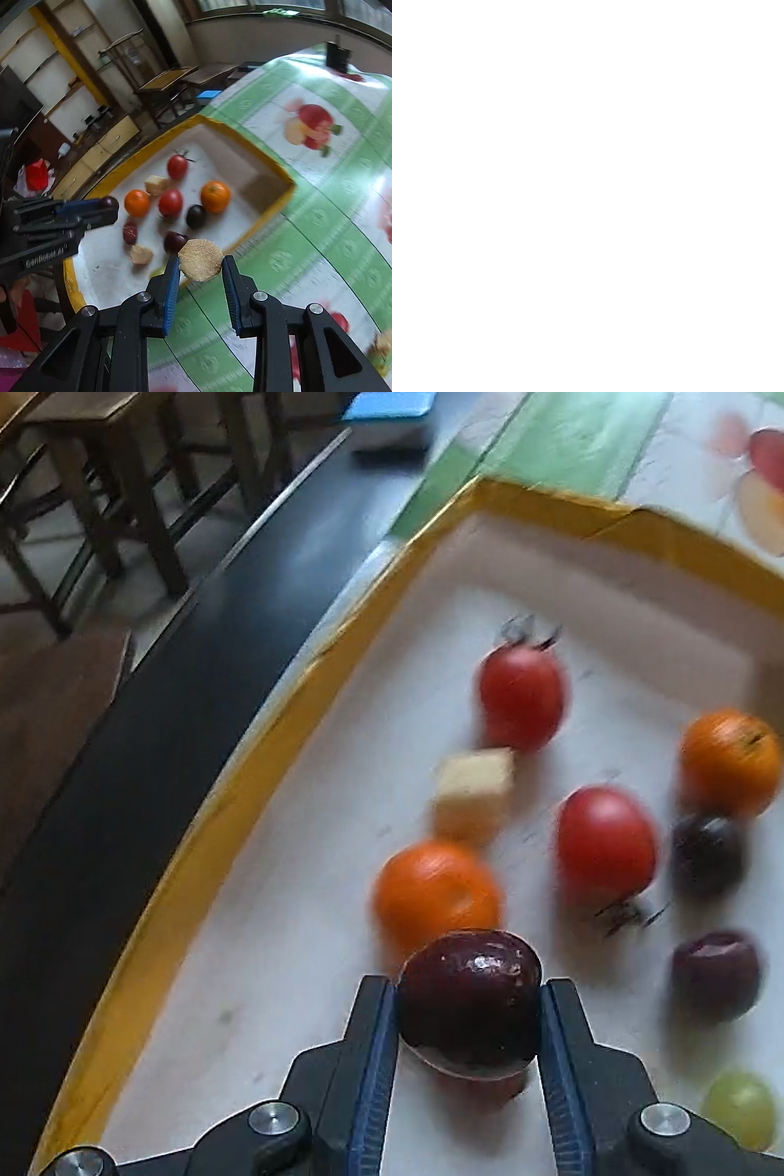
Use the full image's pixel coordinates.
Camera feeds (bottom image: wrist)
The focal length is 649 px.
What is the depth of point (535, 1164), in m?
0.167
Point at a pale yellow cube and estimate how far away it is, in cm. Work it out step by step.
Pixel: (474, 789)
Endpoints: (436, 785), (509, 805)
Size in the image = sqrt((509 - 436)^2 + (805 - 785)^2) = 76 px
Physical size ≈ 2.1 cm
Distance = focal length * physical size / size in the image = 649 * 2.1 / 76 = 17.9 cm
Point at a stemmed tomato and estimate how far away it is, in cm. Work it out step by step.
Pixel: (523, 695)
Endpoints: (477, 688), (567, 688)
Size in the image = 567 - 477 = 90 px
Physical size ≈ 2.8 cm
Distance = focal length * physical size / size in the image = 649 * 2.8 / 90 = 20.2 cm
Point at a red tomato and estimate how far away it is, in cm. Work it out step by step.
Pixel: (605, 844)
Endpoints: (598, 785), (614, 904)
Size in the image = sqrt((614 - 598)^2 + (904 - 785)^2) = 120 px
Physical size ≈ 3.4 cm
Distance = focal length * physical size / size in the image = 649 * 3.4 / 120 = 18.4 cm
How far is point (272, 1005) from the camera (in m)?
0.176
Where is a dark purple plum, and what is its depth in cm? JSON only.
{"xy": [469, 1014], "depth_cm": 11.3}
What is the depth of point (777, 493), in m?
0.256
